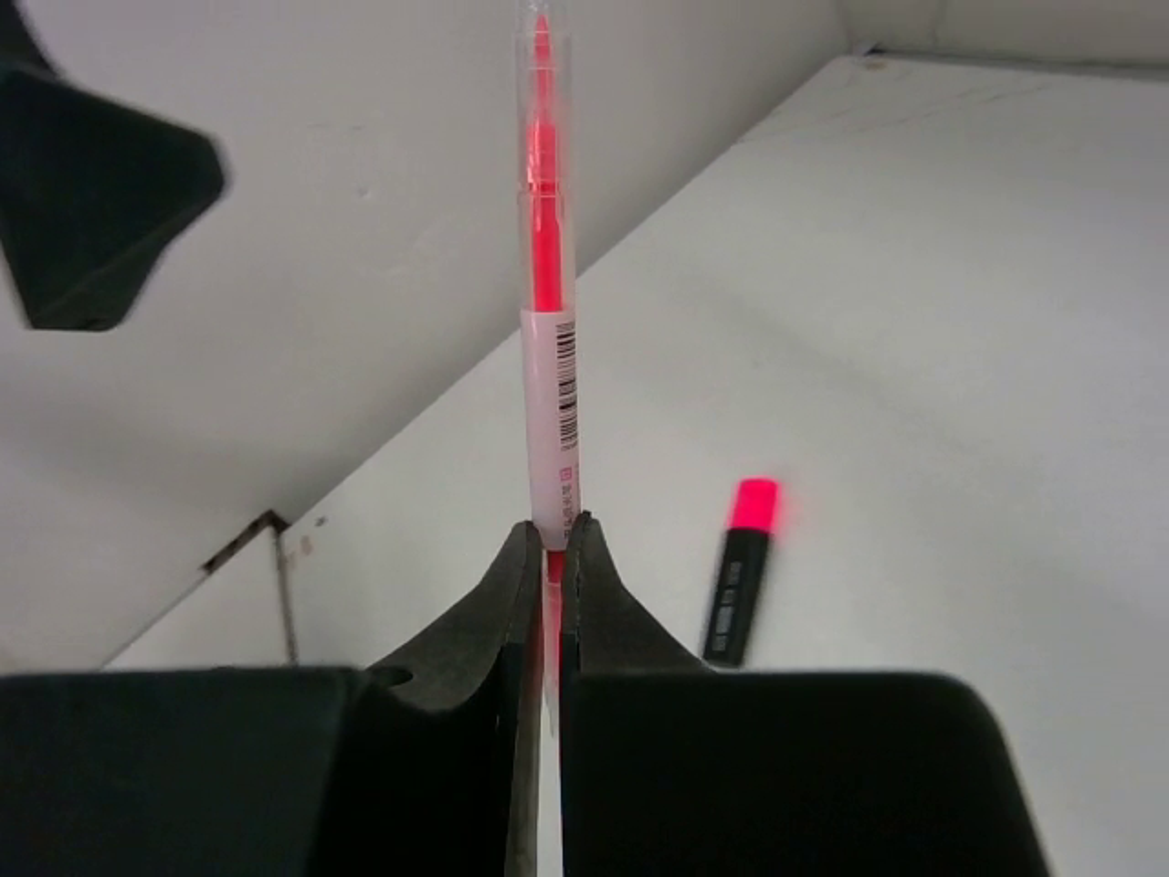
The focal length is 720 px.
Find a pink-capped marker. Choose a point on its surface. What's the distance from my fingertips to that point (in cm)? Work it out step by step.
Where the fingertips would meet: pixel (562, 537), depth ~ 14.9 cm
Pink-capped marker: pixel (757, 512), depth ~ 38.7 cm
Ahead = object depth - fingertip depth = 38.7 - 14.9 = 23.8 cm
Right of the fingertips ~ 9.6 cm
Down from the fingertips ~ 1.8 cm
Straight-line distance = sqrt(ahead**2 + right**2 + down**2) = sqrt(23.8**2 + 9.6**2 + 1.8**2) = 25.7 cm
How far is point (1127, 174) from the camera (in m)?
0.410
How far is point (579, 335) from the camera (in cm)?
61.2
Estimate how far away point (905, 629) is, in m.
0.323
